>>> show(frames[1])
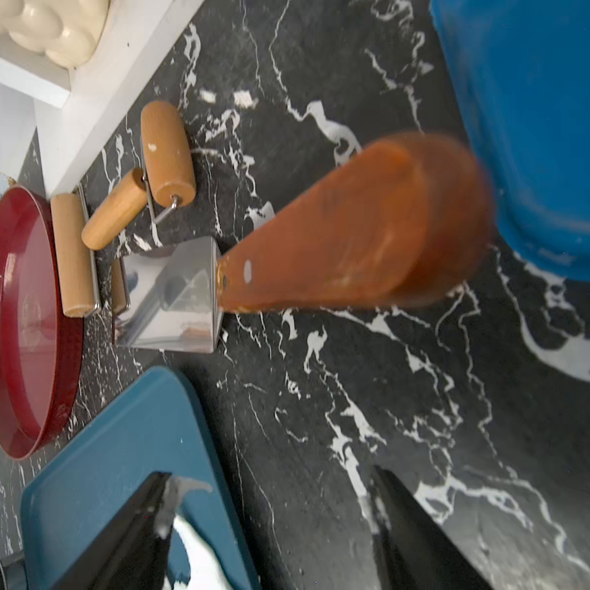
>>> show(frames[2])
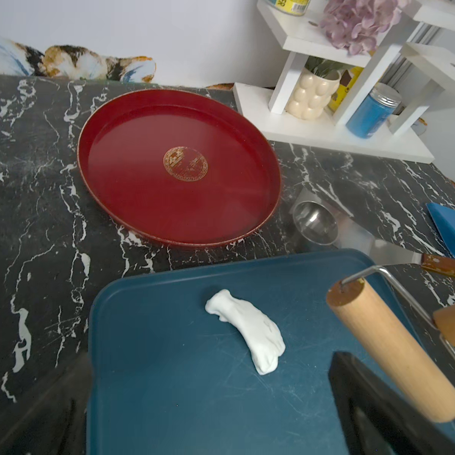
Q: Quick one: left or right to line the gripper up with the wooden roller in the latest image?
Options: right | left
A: right
